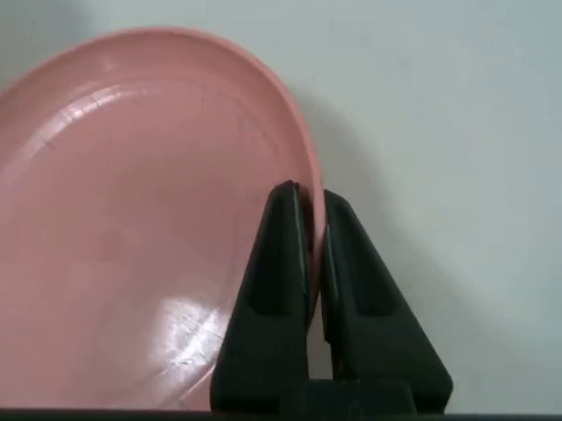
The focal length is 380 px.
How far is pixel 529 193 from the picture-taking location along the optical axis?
175 mm

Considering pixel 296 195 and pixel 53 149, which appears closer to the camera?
pixel 296 195

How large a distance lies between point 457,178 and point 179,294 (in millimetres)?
136

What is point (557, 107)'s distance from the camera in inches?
7.44

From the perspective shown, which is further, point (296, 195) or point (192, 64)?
point (192, 64)

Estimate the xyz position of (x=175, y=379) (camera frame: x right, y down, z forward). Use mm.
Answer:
(-38, 60, 135)

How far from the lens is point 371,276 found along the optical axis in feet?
0.294

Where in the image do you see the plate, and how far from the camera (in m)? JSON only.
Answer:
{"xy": [107, 234], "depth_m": 0.157}

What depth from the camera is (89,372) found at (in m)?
0.146

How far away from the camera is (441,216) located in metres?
0.174

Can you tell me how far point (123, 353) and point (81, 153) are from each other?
0.088m

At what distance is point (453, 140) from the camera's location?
0.622ft

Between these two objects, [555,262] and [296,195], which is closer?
[296,195]

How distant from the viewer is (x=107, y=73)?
0.165 metres

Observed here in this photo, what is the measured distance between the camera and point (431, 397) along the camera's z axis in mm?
67

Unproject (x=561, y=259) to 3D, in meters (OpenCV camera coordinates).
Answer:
(0.118, 0.020, 0.160)

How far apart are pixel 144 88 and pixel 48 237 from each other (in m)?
0.077

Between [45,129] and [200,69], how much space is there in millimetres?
80
